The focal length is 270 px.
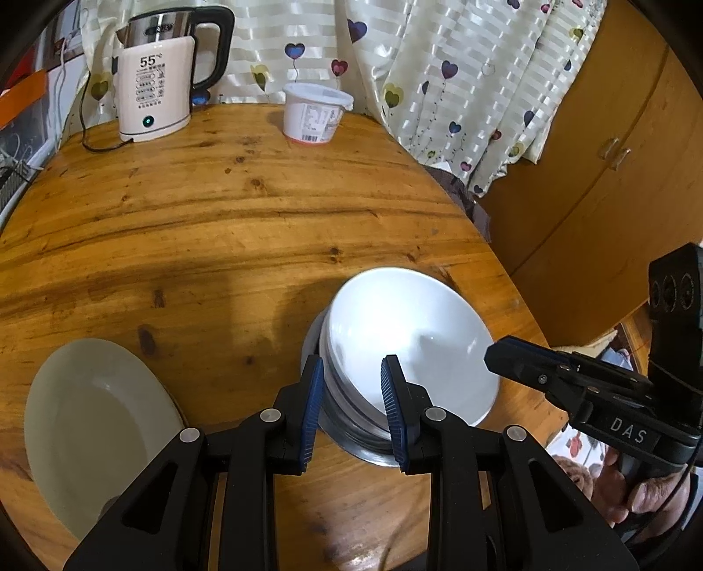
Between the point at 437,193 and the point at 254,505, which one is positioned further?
the point at 437,193

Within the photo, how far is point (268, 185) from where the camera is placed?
0.995 feet

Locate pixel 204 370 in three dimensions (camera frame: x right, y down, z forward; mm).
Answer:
(-104, 55, 169)

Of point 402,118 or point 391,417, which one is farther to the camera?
point 402,118

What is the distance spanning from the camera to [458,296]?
17.1 centimetres

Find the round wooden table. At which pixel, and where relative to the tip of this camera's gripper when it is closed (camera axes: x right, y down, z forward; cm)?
(220,211), offset (-13.8, -12.3, 12.6)

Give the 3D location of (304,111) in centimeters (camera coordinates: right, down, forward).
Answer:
(-6.8, -28.0, 34.1)

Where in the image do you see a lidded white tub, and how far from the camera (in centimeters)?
(314, 114), 34.6 centimeters

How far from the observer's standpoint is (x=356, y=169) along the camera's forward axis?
38.6cm

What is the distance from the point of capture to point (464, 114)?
70.9cm

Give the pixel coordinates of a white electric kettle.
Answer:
(154, 88)

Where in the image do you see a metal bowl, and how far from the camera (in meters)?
[365,448], 0.127 meters

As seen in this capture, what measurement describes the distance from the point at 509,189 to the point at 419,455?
1086mm

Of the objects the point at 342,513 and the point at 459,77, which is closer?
the point at 342,513

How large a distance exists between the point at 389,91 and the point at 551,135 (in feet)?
2.014

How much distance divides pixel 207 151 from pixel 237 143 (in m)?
0.051

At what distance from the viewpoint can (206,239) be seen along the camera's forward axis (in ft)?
0.758

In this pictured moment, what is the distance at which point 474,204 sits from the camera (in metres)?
0.766

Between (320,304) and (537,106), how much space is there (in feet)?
3.144

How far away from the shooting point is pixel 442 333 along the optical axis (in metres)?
0.170

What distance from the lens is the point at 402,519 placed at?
0.144 m
